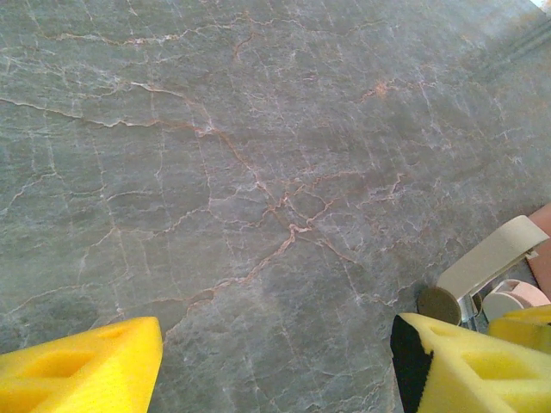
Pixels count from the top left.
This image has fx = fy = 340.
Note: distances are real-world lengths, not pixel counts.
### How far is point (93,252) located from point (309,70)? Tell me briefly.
About 17.2 cm, straight-line.

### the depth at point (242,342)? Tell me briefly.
14.4 cm.

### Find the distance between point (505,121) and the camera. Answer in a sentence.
It's 37.6 cm away.

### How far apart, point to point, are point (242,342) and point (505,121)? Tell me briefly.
roughly 39.1 cm

